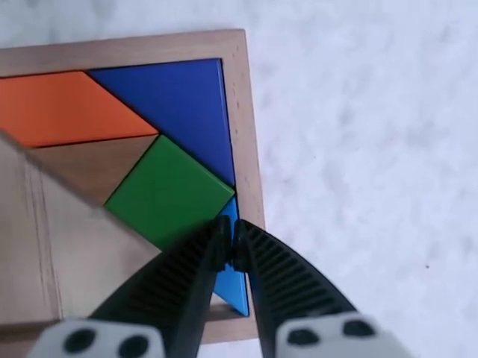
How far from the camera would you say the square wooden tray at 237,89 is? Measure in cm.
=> 13.0 centimetres
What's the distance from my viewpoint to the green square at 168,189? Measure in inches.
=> 5.2 inches
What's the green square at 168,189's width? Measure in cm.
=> 3.3 centimetres
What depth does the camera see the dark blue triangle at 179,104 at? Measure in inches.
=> 5.1 inches
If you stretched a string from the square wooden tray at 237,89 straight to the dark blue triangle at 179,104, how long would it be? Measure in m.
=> 0.023 metres
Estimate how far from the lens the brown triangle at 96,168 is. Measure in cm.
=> 12.9 centimetres
